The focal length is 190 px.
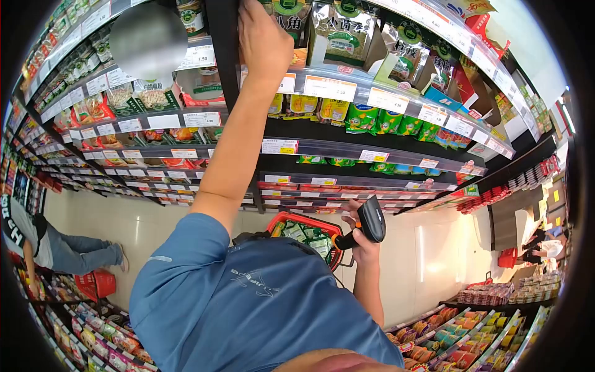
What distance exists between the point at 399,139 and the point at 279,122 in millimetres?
436

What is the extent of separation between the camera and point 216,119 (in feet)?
1.288

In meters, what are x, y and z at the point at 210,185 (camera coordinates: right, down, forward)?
(-0.132, 0.008, 0.295)

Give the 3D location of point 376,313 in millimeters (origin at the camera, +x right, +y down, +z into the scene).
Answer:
(216, 332, 354)

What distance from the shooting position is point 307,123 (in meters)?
0.558

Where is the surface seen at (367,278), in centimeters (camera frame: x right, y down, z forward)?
(17.8, 22.7, 37.4)

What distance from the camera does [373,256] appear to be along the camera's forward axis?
36.7 centimetres

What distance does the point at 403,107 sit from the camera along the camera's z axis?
0.327m

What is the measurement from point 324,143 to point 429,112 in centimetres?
29.7

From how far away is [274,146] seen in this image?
51.8 cm

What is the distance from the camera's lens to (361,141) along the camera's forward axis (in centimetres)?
62.3

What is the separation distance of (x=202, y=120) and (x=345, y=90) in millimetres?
316

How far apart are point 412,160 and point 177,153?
3.091 ft

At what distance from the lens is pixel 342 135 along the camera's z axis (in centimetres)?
58.3

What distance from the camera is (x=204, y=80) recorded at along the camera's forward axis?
0.380 meters

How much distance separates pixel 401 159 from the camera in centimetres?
72.8

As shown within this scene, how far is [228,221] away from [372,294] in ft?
1.216

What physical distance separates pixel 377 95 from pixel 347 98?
0.208 ft
